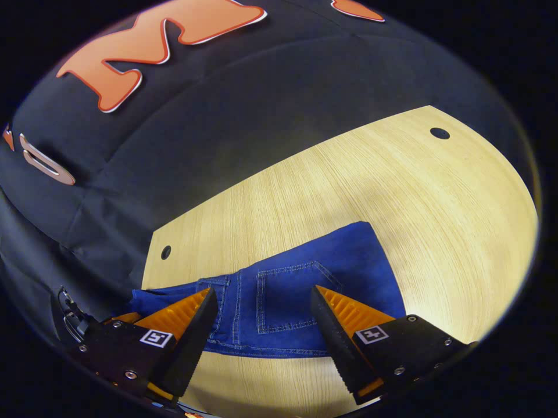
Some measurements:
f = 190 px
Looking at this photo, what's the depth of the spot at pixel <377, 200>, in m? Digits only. 0.319
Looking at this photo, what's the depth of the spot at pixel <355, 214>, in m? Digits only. 0.325
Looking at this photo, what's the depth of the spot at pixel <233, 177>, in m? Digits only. 0.510
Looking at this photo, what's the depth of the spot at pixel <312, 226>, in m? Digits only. 0.354
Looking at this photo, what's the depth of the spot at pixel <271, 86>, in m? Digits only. 0.286
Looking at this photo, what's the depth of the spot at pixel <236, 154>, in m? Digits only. 0.435
